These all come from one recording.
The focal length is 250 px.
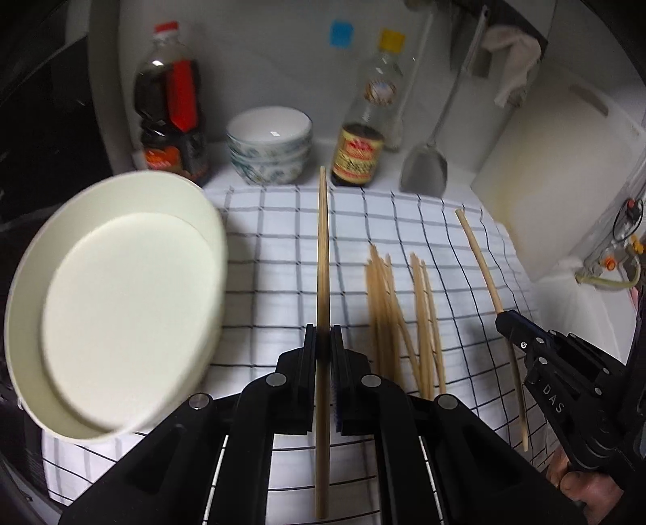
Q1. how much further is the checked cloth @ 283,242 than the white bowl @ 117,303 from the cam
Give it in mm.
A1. around 108 mm

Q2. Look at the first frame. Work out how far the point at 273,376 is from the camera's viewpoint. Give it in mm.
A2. around 79 mm

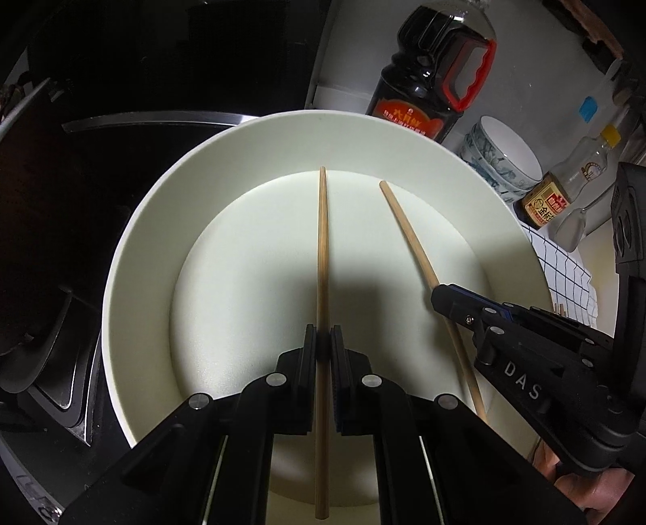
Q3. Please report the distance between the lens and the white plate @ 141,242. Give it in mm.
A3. around 100 mm

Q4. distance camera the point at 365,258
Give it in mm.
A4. around 179 mm

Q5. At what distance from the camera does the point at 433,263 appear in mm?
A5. around 193 mm

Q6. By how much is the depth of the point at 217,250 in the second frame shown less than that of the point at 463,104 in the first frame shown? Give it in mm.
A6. 179 mm

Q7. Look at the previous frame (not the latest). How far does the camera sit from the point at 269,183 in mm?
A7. around 321 mm

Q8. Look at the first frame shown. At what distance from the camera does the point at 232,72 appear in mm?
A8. around 266 mm

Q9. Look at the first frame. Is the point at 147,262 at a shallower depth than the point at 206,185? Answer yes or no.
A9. yes

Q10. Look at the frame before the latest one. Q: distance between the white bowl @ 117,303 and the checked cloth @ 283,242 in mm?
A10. around 206 mm

